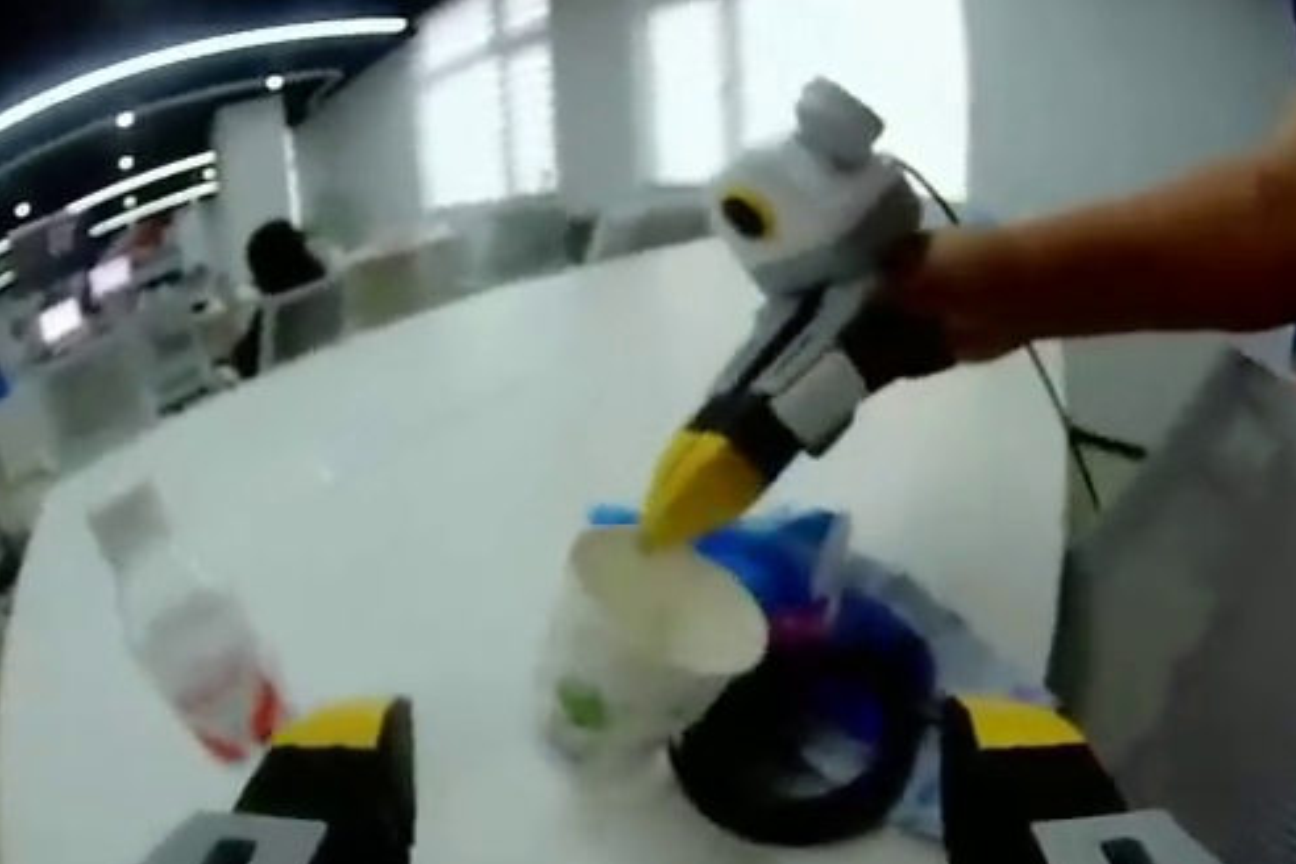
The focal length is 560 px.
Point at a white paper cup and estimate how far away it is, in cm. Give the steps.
Position in the image: (654, 628)
Edges: (551, 629), (732, 679)
Size in the image = √((732 − 551)² + (679 − 629)²) = 188 px
Real size ≈ 5.8 cm
Distance from the camera = focal length × real size / size in the image = 560 × 5.8 / 188 = 17.3 cm
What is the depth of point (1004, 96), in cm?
159.5
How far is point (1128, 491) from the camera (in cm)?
28.6
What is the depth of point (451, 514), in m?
0.414
